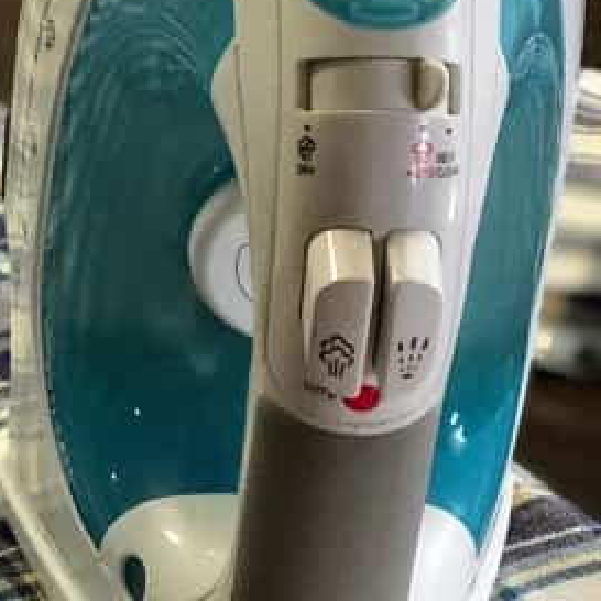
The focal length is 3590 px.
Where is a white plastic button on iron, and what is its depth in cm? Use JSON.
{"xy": [410, 311], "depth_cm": 66.4}
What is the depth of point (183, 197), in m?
0.733
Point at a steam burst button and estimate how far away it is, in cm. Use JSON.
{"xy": [337, 309], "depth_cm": 66.3}
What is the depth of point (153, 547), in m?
0.750
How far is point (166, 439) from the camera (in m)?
0.757
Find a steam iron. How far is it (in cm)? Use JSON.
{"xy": [304, 159], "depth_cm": 66.4}
